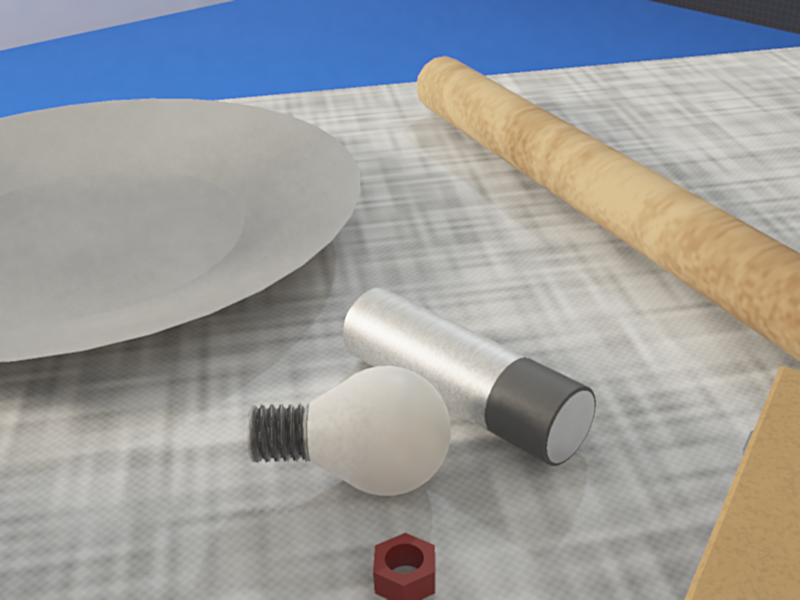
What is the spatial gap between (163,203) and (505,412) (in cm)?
18.5

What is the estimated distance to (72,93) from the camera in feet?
10.05

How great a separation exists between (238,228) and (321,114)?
124 millimetres

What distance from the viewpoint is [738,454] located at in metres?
0.23

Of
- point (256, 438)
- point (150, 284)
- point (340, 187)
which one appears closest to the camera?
point (256, 438)

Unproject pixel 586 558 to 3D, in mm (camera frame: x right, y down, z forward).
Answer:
(40, 56, 206)

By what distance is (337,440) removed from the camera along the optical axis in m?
0.21

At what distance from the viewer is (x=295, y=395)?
10.24 inches

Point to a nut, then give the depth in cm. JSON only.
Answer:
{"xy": [401, 556], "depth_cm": 20.5}

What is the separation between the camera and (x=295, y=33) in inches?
139.75

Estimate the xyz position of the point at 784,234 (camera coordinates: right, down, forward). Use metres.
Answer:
(0.132, -0.022, 0.327)

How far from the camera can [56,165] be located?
1.268 ft

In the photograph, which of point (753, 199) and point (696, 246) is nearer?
point (696, 246)

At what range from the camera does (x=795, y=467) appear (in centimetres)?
13.0

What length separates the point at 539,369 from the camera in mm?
231

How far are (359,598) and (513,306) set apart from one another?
121mm

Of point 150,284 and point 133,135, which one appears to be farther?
point 133,135
